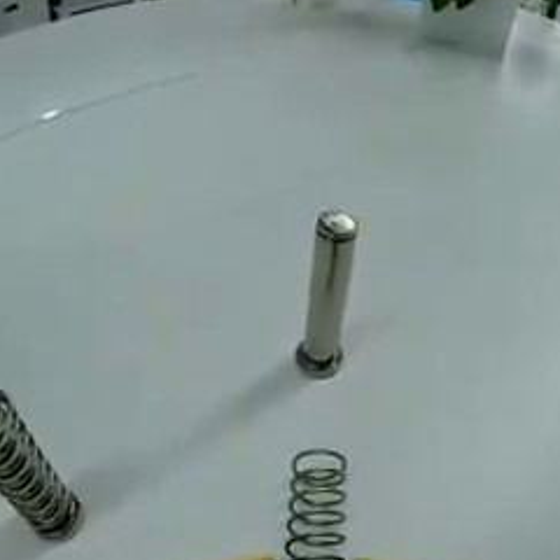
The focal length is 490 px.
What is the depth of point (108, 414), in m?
0.151
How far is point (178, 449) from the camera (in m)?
0.145
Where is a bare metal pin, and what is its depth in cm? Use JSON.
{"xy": [327, 292], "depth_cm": 14.8}
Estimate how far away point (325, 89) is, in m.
0.387
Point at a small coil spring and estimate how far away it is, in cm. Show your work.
Position in the image: (313, 516)
Opposite edges: (286, 543), (345, 546)
Size in the image = √((345 - 286)² + (546 - 543)²) = 59 px
Real size ≈ 1.6 cm
Distance from the camera = focal length · real size / size in the image = 490 · 1.6 / 59 = 13.3 cm
